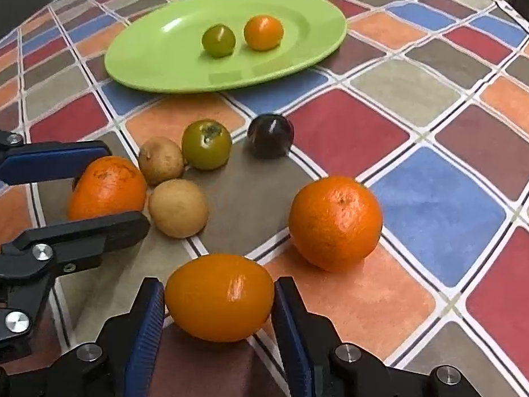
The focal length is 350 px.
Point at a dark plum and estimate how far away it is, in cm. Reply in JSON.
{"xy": [271, 136], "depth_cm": 18.1}
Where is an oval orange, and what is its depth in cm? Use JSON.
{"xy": [219, 298], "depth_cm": 10.4}
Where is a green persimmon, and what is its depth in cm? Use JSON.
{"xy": [207, 143], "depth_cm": 18.4}
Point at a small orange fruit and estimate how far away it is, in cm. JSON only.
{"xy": [264, 32], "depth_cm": 25.8}
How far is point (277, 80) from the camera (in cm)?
24.6
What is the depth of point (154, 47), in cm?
31.2
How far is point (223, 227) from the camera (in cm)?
17.2
